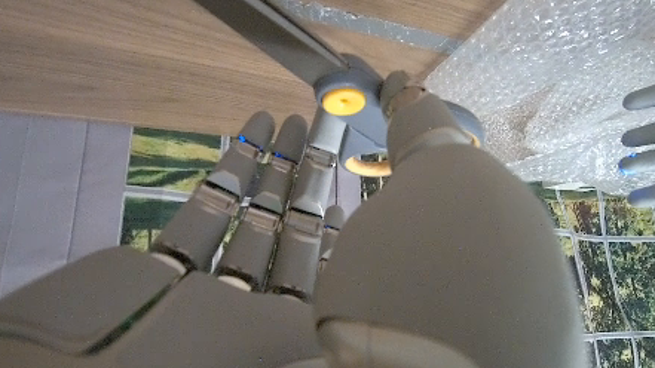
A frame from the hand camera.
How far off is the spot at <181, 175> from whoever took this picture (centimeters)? about 46.0 cm
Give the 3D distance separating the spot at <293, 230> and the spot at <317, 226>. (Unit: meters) about 0.011 m
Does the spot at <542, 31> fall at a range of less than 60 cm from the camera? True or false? true
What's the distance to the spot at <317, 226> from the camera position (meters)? about 0.134 m
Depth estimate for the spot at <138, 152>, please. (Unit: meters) about 0.448 m
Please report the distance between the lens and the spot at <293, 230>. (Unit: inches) about 5.0 in
